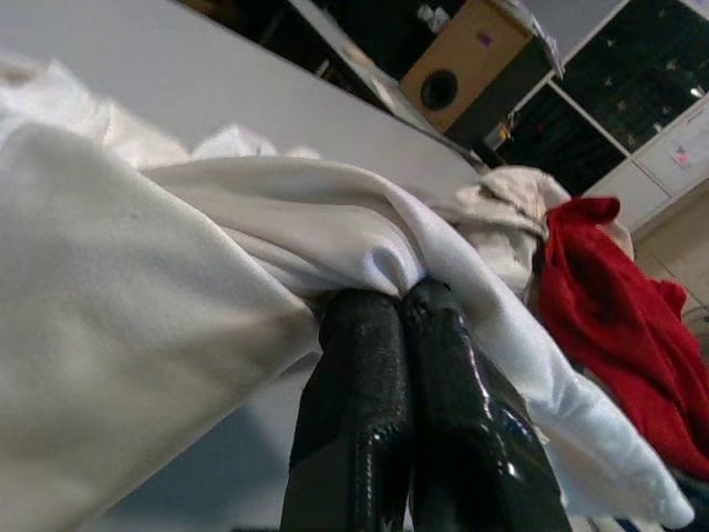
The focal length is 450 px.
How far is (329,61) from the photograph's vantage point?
3.263ft

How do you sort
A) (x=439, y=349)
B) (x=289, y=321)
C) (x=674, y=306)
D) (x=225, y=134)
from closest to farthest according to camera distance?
(x=439, y=349)
(x=289, y=321)
(x=225, y=134)
(x=674, y=306)

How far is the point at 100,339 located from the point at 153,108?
276mm

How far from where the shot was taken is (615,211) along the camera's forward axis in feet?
1.63

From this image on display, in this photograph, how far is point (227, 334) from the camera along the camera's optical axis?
0.284ft

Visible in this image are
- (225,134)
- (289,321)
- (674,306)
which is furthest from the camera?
(674,306)

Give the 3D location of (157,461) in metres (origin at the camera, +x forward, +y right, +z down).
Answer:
(0.085, -0.037, 0.036)

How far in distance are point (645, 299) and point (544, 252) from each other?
10.1cm

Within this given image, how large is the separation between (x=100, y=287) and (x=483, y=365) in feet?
0.23

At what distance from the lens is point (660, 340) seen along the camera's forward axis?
395 mm

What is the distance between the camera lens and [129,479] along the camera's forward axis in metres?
0.09

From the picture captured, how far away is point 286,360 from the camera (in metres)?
0.09

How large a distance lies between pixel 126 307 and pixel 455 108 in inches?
47.90

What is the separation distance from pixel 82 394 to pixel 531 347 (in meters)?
0.09

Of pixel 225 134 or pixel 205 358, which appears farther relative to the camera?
pixel 225 134

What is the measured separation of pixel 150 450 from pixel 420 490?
5.3 centimetres

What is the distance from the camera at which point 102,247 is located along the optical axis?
8.4cm

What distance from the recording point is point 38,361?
0.08m

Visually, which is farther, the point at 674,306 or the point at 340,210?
the point at 674,306

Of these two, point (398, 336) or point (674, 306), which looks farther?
point (674, 306)

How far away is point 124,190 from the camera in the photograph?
0.09 metres

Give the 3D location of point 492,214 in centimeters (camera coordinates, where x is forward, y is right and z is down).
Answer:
(44.0, 13.7, -5.6)

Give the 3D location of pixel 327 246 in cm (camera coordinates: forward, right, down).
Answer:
(8.5, -0.5, -0.5)
